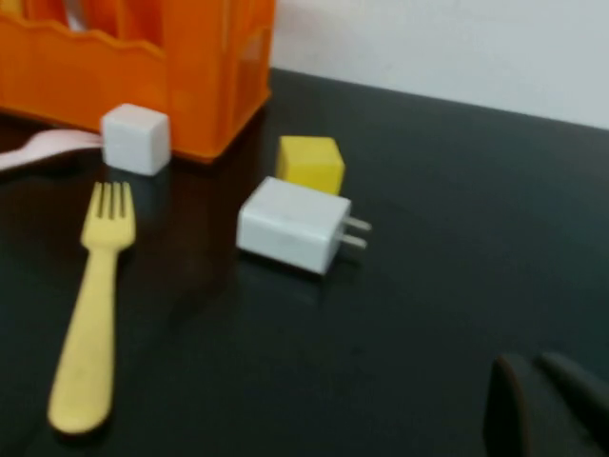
Which is the more distant of the white charger at (296, 226) and the yellow fork at (87, 325)?
=> I'd go with the white charger.
For this image, determine the depth of the point at (344, 148).
=> About 46.5 cm.
Compute the depth of the point at (29, 308) in camera coordinates.
=> It's roughly 28.1 cm from the lens.
Length of the straight line joining the yellow fork at (87, 325) and the white charger at (296, 226)?
=> I get 12.1 cm.
dist the point at (370, 30) to the point at (307, 104)?
=> Approximately 10.1 cm.
